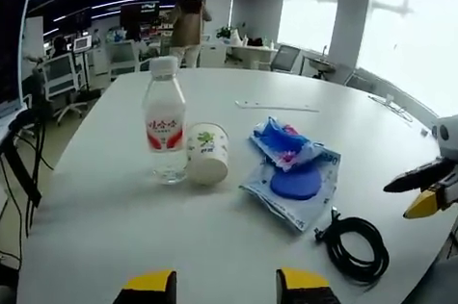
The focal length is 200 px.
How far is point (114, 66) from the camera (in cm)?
214.4
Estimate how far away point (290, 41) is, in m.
3.355
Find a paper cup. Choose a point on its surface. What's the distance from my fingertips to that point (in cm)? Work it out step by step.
Where the fingertips would meet: pixel (223, 261), depth ≈ 12.4 cm
Paper cup: pixel (207, 153), depth ≈ 26.7 cm
Ahead = object depth - fingertip depth = 26.7 - 12.4 = 14.3 cm
Right of the fingertips ≈ -2.3 cm
Down from the fingertips ≈ -8.9 cm
Total distance = √(ahead² + right² + down²) = √(14.3² + (-2.3)² + (-8.9)²) = 17.0 cm
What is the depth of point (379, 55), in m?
1.741
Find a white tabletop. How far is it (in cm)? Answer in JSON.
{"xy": [230, 242], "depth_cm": 23.0}
